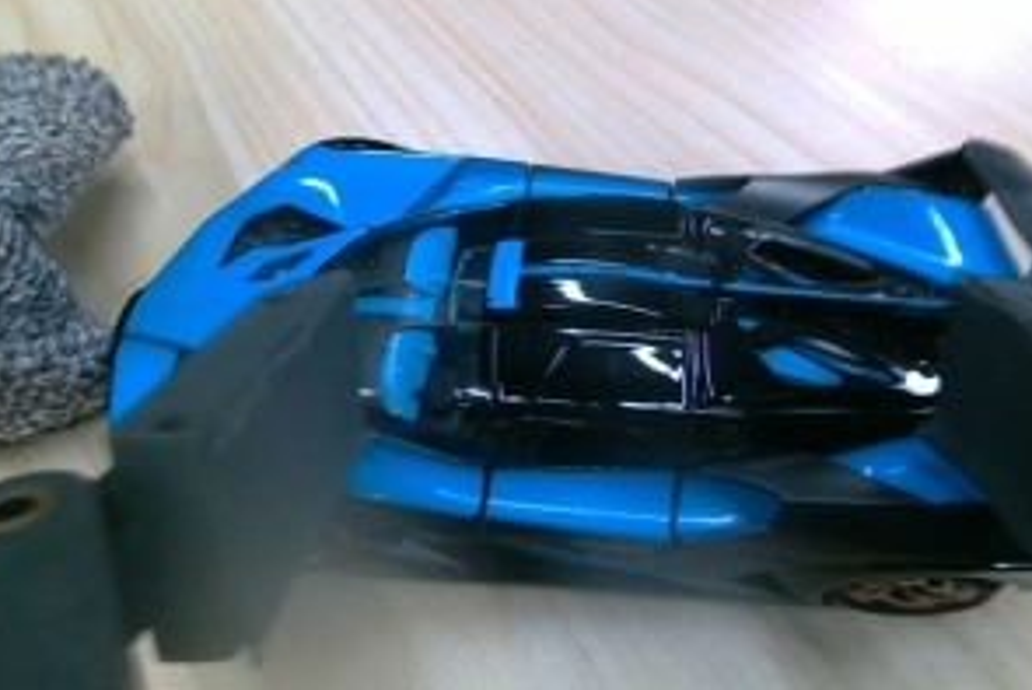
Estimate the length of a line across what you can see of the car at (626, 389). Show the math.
Real size: about 6.0 cm
Edge pixels: (626, 176), (626, 572)
Size in the image = 572 - 176 = 396 px
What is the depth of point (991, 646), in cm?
10.9
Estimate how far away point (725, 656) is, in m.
0.11
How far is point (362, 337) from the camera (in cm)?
9.9
